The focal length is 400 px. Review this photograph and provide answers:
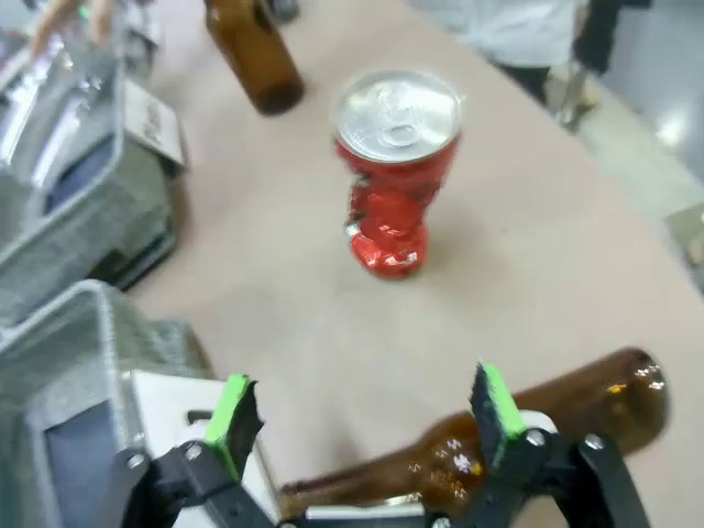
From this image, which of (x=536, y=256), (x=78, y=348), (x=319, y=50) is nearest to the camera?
(x=536, y=256)

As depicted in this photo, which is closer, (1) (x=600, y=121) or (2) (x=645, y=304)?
(2) (x=645, y=304)

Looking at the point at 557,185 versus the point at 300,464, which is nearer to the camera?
the point at 300,464

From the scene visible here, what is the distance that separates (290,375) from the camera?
24.2cm

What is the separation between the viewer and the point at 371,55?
0.362 m

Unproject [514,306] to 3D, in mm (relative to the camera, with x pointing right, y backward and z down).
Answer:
(96, -224, 20)

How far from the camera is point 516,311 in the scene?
22.2 centimetres

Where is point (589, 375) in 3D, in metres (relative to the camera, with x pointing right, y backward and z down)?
(0.108, -0.158, 0.047)

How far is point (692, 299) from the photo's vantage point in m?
0.189

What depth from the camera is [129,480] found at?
7.7 cm

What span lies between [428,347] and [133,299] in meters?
0.244

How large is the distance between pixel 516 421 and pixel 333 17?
0.481 meters

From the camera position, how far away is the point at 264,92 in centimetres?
33.2

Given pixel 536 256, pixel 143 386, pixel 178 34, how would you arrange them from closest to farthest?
pixel 143 386, pixel 536 256, pixel 178 34

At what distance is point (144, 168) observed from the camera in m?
0.290

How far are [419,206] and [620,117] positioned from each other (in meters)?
1.639

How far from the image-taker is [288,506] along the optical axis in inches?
6.93

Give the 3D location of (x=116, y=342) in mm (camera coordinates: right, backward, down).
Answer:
(-126, -185, 37)

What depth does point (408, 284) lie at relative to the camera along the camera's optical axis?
24.9 centimetres

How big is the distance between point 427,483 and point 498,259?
0.142 metres

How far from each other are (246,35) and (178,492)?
0.318 m

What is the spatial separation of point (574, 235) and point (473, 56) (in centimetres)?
20.7

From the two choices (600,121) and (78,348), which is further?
(600,121)
